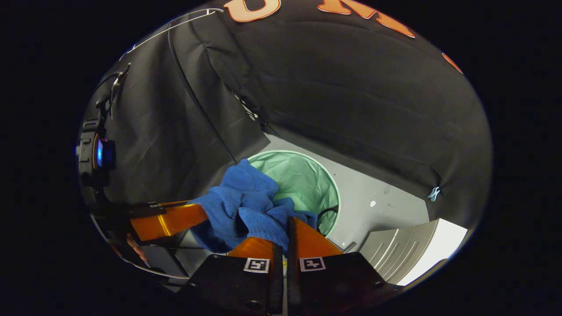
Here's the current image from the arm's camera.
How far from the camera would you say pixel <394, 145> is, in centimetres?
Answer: 55.0 centimetres or so.
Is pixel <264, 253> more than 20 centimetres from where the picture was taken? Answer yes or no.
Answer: no
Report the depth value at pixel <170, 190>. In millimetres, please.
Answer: Approximately 745 millimetres.
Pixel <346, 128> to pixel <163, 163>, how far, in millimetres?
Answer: Just about 1055 millimetres.
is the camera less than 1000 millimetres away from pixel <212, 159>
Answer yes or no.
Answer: yes
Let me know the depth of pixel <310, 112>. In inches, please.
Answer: About 27.0 inches.
